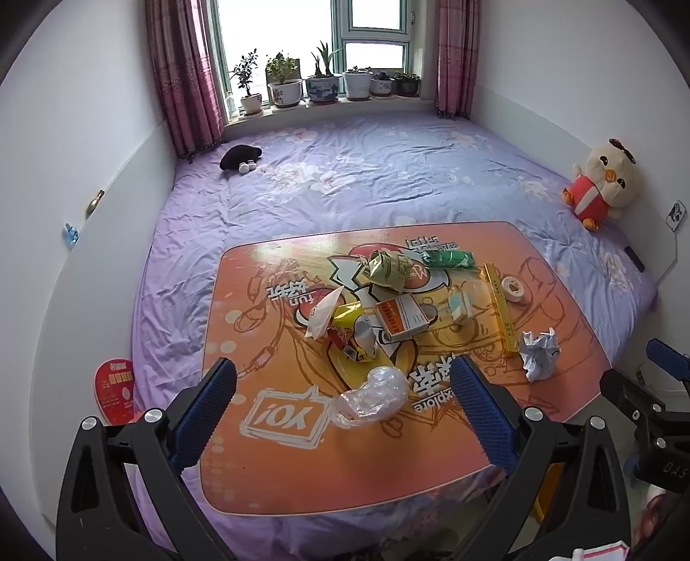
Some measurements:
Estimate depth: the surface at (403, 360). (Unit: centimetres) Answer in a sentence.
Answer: The surface at (403, 360) is at a depth of 28 centimetres.
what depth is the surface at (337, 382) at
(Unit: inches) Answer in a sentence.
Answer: In this image, the depth of the surface at (337, 382) is roughly 10 inches.
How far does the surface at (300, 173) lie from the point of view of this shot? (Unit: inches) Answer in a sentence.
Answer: The depth of the surface at (300, 173) is 44 inches.
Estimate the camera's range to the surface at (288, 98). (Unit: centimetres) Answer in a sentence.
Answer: The surface at (288, 98) appears at a camera distance of 135 centimetres.
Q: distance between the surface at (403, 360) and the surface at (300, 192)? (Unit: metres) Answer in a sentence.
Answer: The direct distance between the surface at (403, 360) and the surface at (300, 192) works out to 0.89 metres.
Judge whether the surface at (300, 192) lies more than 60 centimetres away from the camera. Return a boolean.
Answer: true
